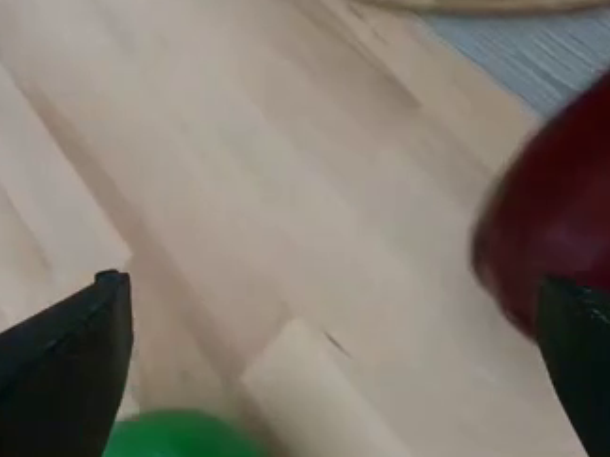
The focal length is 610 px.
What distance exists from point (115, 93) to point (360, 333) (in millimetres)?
170

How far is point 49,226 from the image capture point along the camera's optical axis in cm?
31.7

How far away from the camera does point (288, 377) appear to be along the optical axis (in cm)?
24.7

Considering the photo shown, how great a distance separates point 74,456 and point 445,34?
7.36 inches

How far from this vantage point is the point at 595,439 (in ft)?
0.306

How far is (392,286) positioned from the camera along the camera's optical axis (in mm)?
227

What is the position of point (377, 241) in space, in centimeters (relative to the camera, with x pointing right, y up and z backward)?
(2.7, -0.5, -23.0)

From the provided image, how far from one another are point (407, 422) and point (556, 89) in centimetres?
12.6

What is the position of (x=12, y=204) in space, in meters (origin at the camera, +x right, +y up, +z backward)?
(-0.164, 0.014, -0.333)

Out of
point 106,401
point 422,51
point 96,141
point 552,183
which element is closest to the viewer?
point 106,401

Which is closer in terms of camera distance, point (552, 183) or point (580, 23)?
point (552, 183)

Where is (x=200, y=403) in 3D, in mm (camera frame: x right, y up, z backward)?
(-46, -76, -268)

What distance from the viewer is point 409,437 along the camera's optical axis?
0.223 m

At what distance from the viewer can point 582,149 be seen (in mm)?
147

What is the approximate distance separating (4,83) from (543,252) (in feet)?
1.026

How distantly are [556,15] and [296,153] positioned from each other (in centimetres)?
10.6

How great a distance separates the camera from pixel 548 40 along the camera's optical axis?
0.201 m

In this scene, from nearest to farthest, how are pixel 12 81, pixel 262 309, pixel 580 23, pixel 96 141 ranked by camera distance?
pixel 580 23, pixel 262 309, pixel 96 141, pixel 12 81

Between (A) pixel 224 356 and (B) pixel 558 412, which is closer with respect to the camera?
(B) pixel 558 412

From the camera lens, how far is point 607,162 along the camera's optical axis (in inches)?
5.58

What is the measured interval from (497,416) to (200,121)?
169 mm

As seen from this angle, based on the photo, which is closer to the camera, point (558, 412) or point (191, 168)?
point (558, 412)

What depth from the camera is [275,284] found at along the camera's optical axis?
251 mm
